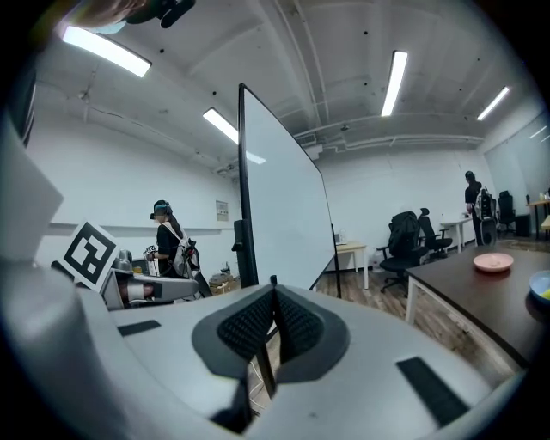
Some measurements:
i need the depth for the spot at pixel (175, 197)

2.29 m

How much further away from here is the spot at pixel (312, 140) than the spot at pixel (168, 233)?

1.42 m

Check whether the distance from the camera to the spot at pixel (240, 116) is below 0.2 m.

nope

Say the depth of the spot at pixel (365, 166).

2.72 m

Estimate how far from the lens the spot at pixel (230, 173) is.

3.62 m

